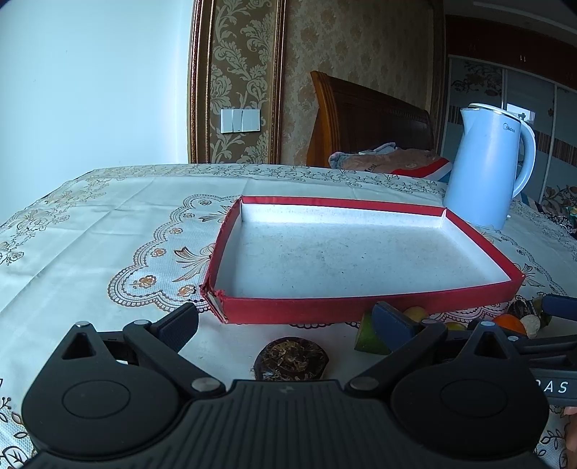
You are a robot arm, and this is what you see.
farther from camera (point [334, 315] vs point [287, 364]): Point [334, 315].
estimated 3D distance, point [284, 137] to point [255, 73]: 35.3 centimetres.
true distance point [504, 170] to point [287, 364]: 50.6 centimetres.
